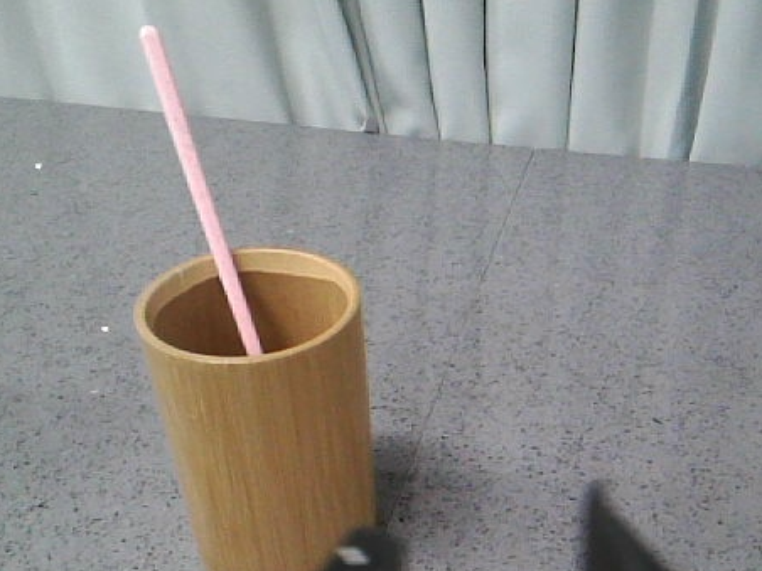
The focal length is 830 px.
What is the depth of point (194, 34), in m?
0.77
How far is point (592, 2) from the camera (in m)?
0.68
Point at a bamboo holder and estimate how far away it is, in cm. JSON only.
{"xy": [268, 432], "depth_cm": 30.2}
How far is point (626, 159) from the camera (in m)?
0.74
